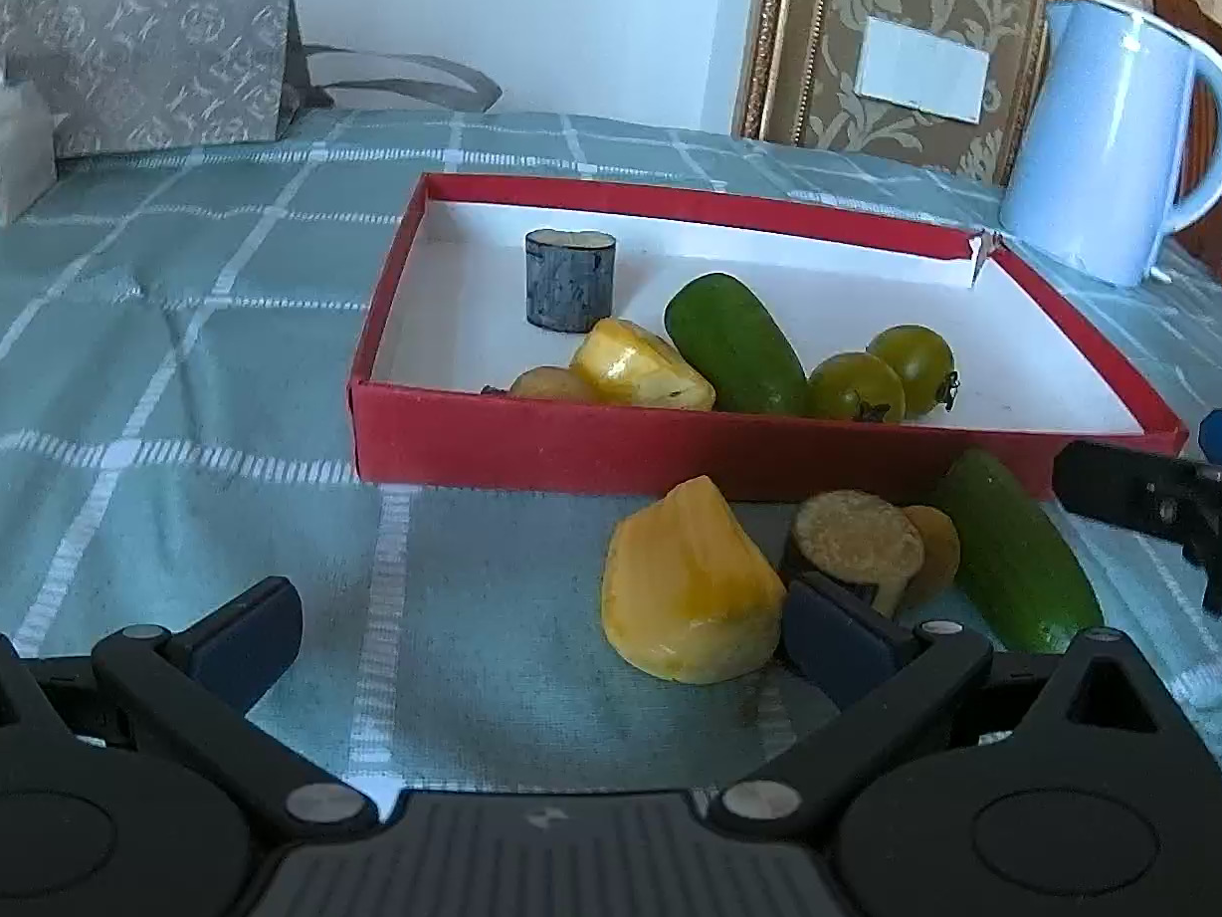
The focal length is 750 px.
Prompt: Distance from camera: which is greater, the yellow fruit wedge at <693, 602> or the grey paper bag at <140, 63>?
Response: the grey paper bag

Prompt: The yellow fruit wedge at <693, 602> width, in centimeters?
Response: 3.9 centimeters

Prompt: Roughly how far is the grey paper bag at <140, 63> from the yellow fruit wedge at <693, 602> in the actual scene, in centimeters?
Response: 49.6 centimeters

